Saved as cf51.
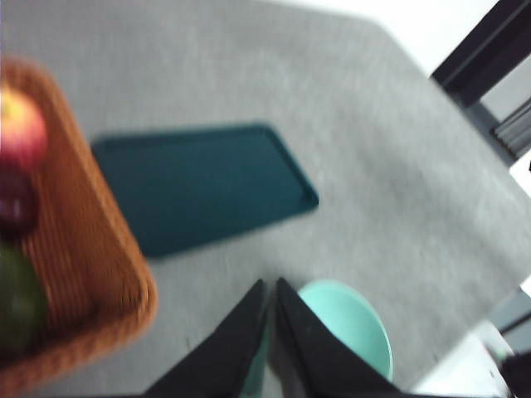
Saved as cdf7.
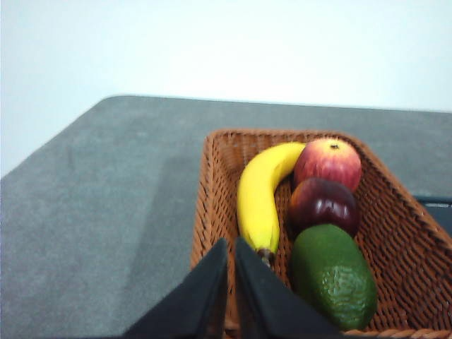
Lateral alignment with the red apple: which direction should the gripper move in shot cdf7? right
